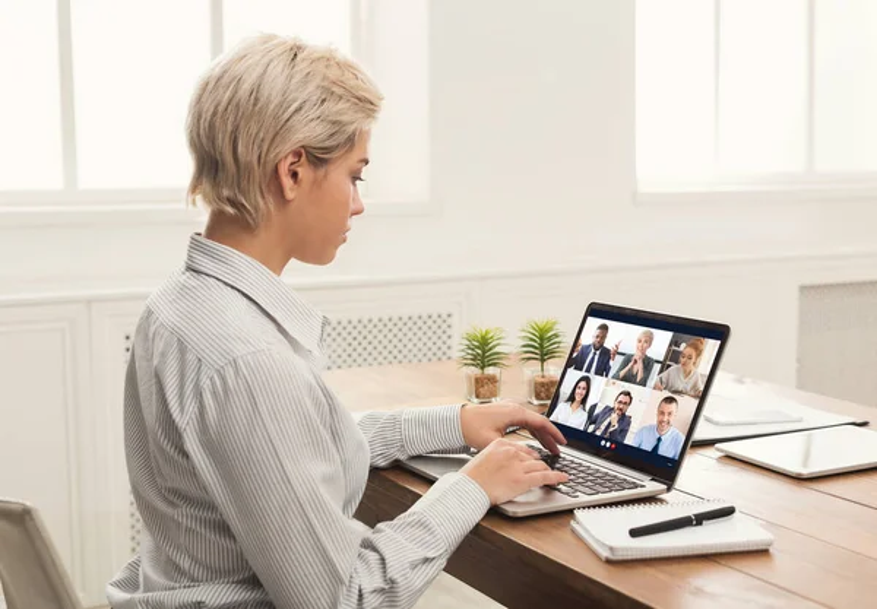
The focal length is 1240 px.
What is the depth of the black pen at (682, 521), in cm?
150.4
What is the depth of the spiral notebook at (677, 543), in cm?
148.8
